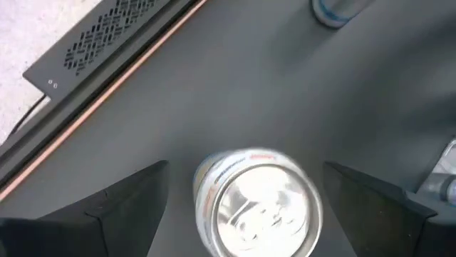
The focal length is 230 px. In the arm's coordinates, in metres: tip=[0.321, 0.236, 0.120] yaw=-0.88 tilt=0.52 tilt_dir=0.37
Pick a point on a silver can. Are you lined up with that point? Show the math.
Silver can: pixel (258, 208)
Spot straight below the gripper: (251, 171)
Error right in the image ≈ 0.004 m
Error up in the image ≈ -0.017 m
Image right, in the arm's axes = (cos(yaw), sin(yaw)) = (cos(-0.88), sin(-0.88)) = (0.637, -0.771)
Image up, in the arm's axes = (-sin(yaw), cos(yaw)) = (0.771, 0.637)
Move = error right · image right + error up · image up = 0.004 · (0.637, -0.771) + (-0.017) · (0.771, 0.637) = (-0.011, -0.014) m
Target = tip + move = (0.321, 0.236) + (-0.011, -0.014) = (0.310, 0.222) m
Length of the move = √((-0.011)² + (-0.014)²) = 0.018 m
Lined up (within 0.02 m)? 0.018 < 0.02, so yes
